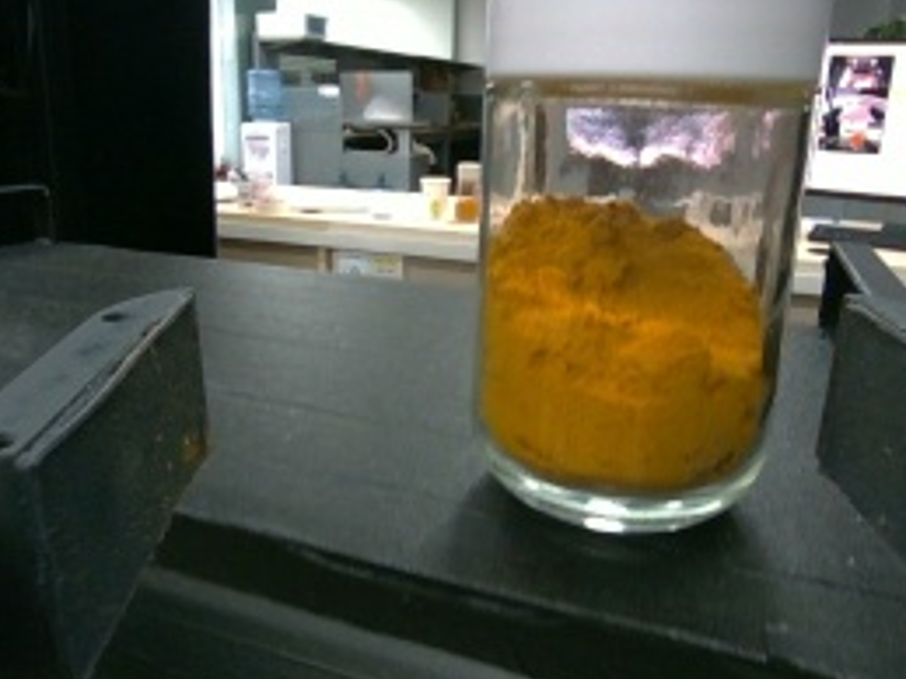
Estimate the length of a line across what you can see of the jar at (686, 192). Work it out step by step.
Actual span ~ 5.1 cm
Edge pixels: (482, 184), (800, 197)
Span in pixels = sqrt((800 - 482)**2 + (197 - 184)**2) = 318 px
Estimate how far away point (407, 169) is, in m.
5.156
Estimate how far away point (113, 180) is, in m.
1.444
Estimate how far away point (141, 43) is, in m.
1.466
